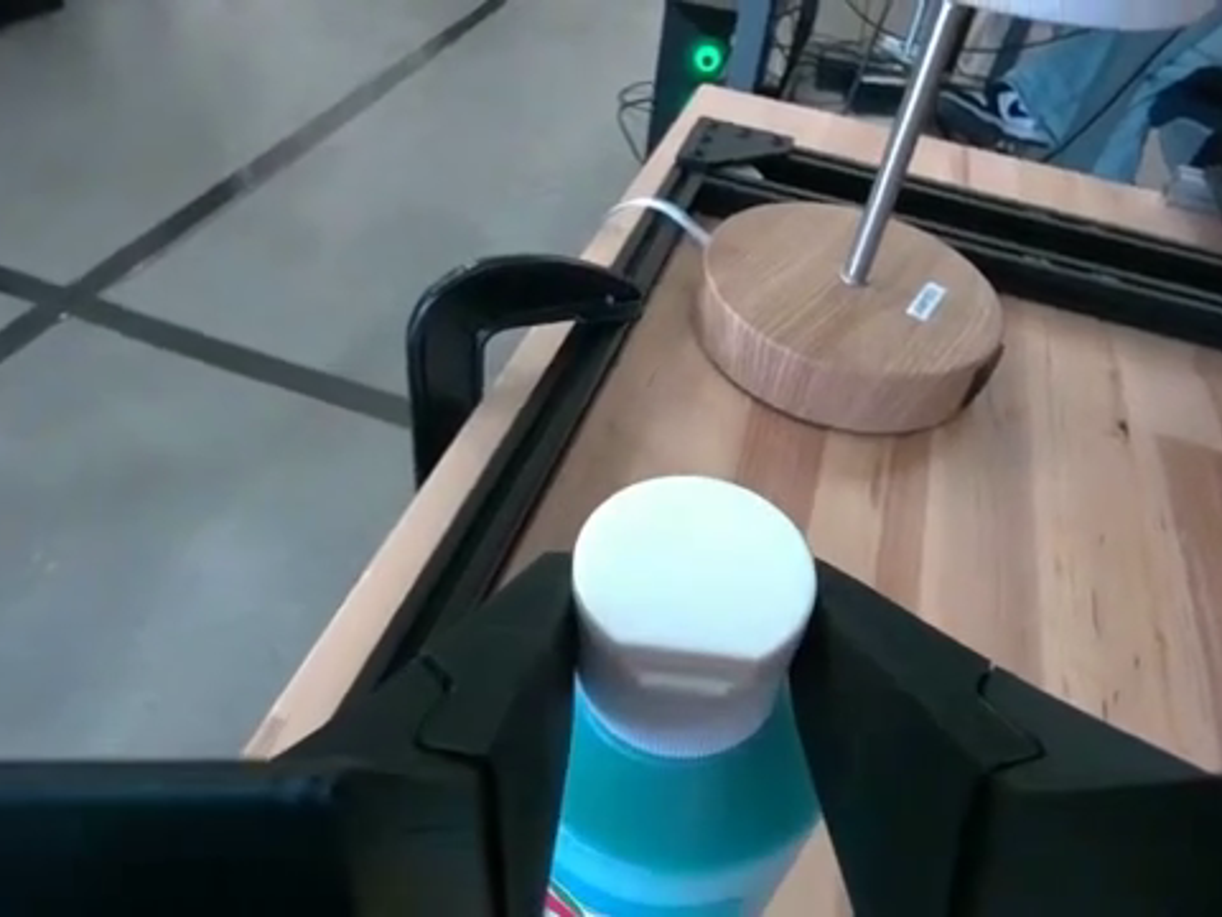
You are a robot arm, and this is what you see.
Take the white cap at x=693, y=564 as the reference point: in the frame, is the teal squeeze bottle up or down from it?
Down.

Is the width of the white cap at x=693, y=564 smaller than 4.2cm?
Yep.

